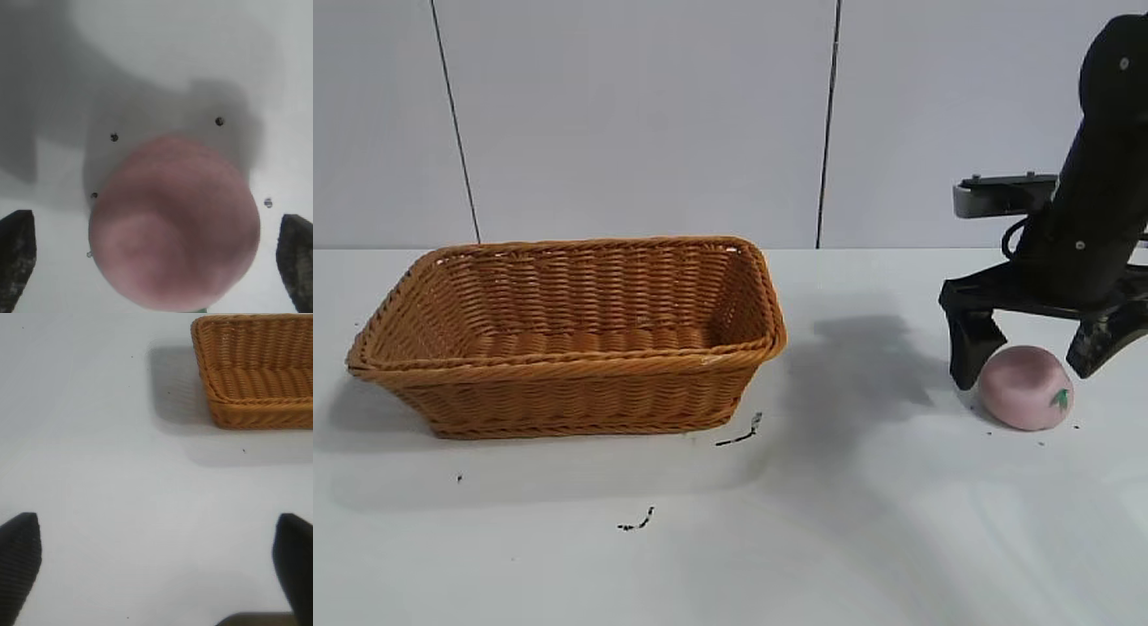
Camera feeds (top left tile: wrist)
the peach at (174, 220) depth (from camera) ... 0.116 metres.
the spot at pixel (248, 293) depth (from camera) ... 0.164 metres.
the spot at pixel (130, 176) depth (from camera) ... 0.129 metres.
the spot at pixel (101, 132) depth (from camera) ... 0.151 metres.
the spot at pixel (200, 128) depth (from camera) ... 0.151 metres.
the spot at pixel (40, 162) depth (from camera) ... 0.152 metres.
